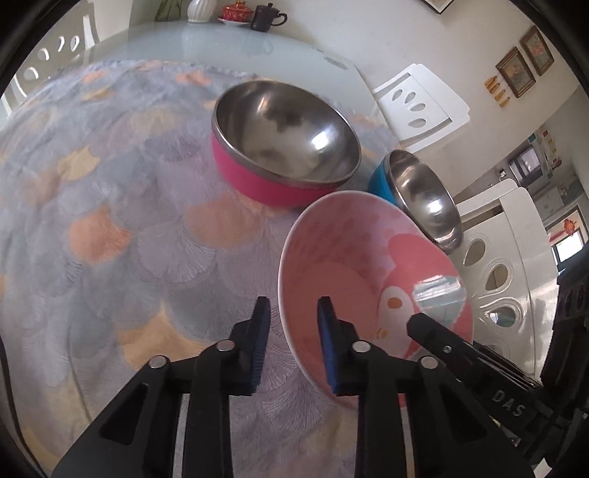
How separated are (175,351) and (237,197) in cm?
12.8

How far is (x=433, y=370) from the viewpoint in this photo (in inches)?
2.29

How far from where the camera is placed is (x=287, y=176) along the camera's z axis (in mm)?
131

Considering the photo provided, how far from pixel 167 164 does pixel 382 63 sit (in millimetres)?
903

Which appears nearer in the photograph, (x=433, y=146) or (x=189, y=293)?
(x=189, y=293)

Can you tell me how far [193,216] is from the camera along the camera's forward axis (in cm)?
16.0

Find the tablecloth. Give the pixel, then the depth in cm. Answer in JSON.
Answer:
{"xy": [110, 228], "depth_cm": 12.8}

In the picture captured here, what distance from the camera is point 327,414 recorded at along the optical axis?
0.13 metres

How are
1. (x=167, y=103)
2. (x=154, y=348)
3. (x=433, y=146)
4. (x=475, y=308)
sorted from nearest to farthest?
(x=154, y=348), (x=167, y=103), (x=475, y=308), (x=433, y=146)

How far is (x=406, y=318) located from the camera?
0.529 feet

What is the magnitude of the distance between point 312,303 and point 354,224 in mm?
65

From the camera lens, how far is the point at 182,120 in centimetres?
19.5

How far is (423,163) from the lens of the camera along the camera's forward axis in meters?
0.22

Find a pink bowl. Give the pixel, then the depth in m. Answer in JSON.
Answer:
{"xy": [353, 264], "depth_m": 0.185}

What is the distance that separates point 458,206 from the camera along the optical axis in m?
0.33

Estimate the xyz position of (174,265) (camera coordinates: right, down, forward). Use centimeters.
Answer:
(-8.1, 1.4, 14.0)

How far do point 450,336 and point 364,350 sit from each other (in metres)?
0.08

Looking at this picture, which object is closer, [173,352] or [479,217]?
[173,352]

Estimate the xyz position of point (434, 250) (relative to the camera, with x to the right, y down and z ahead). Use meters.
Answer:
(0.113, 0.004, 0.153)
